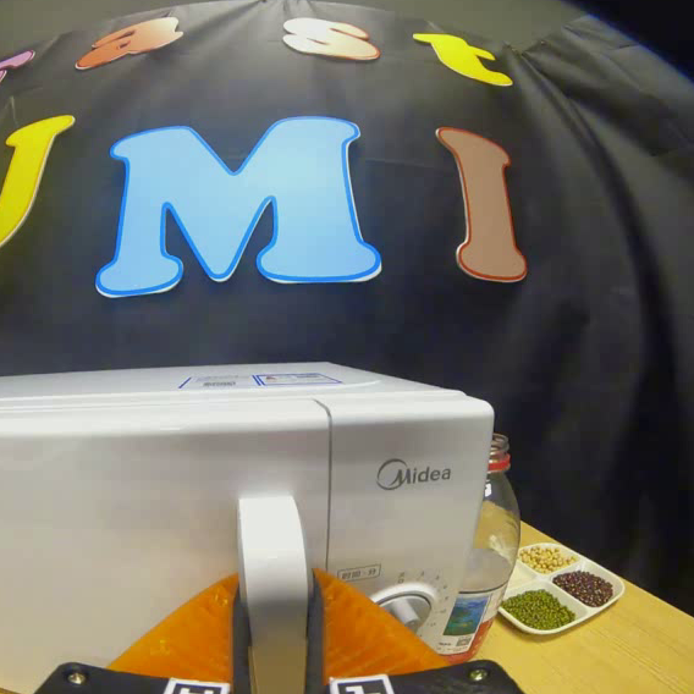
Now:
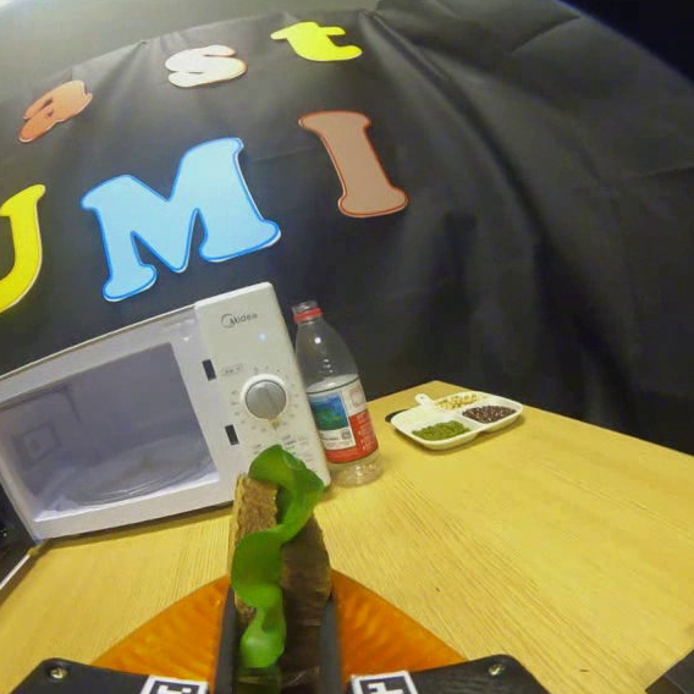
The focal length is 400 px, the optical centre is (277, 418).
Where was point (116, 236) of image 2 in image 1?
[142, 205]
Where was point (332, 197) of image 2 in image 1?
[451, 240]
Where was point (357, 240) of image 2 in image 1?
[459, 306]
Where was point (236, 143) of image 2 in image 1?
[351, 130]
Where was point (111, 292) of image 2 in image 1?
[108, 283]
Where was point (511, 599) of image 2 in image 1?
out of view
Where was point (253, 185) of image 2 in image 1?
[360, 191]
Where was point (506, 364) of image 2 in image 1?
[562, 494]
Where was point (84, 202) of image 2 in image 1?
[116, 149]
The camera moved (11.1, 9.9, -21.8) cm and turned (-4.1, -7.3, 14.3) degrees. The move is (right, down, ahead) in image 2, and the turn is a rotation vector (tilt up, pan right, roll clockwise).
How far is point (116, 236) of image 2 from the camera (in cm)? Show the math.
Match in image 1: (142, 205)
Lens distortion: too large to triangulate
Depth ≈ 63.8 cm
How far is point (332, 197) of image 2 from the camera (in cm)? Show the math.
Match in image 1: (451, 240)
Lens distortion: too large to triangulate
Depth ≈ 62.1 cm
